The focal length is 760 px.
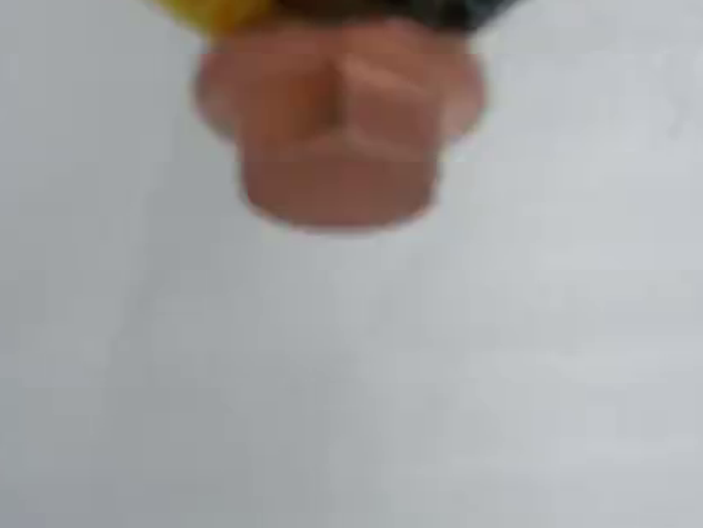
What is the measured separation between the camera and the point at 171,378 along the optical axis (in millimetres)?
208

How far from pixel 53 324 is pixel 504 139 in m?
0.134

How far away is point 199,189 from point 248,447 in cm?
7.0

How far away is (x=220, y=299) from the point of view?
208 millimetres

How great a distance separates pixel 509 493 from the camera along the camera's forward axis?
0.213m

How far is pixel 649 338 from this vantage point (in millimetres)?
216

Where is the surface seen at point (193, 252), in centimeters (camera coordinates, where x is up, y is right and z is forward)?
(0.3, -4.3, 20.8)

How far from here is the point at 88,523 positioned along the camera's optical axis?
20.7 centimetres

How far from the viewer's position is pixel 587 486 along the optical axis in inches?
8.45

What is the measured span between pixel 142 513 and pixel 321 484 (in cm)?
4.7

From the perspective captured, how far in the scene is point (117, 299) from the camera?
0.208 metres

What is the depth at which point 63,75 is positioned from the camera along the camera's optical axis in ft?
0.691

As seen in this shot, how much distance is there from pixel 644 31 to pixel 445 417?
4.85 inches

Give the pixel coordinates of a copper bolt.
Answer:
[338,134]

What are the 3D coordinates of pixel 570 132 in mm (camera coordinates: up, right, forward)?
(37, 62, 216)
